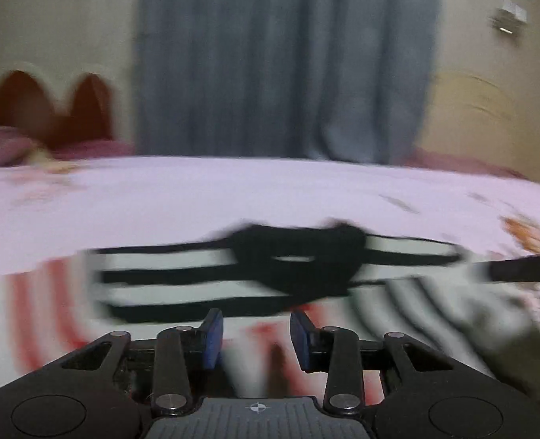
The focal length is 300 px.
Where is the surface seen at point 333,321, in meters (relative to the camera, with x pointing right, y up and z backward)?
(0.049, -0.076, -0.212)

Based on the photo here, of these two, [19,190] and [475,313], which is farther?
[19,190]

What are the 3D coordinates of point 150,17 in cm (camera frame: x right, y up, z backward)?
(-57.4, 101.9, -113.2)

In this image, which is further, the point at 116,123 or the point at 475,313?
the point at 116,123

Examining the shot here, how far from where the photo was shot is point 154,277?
23.4 centimetres

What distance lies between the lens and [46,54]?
3.687ft

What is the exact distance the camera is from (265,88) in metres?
1.393

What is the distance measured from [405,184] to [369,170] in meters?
0.070

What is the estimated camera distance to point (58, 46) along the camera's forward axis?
1.127m

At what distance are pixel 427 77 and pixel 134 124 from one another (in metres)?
1.593

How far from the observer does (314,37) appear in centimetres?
124.1

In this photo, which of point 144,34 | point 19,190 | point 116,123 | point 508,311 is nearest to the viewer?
point 508,311

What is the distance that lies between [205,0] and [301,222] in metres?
1.382

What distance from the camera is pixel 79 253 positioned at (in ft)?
0.803

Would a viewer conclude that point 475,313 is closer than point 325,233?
Yes

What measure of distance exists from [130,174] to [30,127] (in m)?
1.514

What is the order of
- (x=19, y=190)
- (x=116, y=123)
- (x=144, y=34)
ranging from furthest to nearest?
(x=116, y=123) > (x=144, y=34) > (x=19, y=190)

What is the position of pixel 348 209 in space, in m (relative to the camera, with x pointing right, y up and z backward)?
(0.100, 0.014, -0.372)

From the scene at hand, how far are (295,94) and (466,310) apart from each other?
1.405 meters

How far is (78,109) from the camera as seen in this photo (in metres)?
1.302

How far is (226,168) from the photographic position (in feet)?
1.481

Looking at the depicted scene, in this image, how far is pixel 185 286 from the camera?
231mm

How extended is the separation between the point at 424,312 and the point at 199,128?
4.661ft
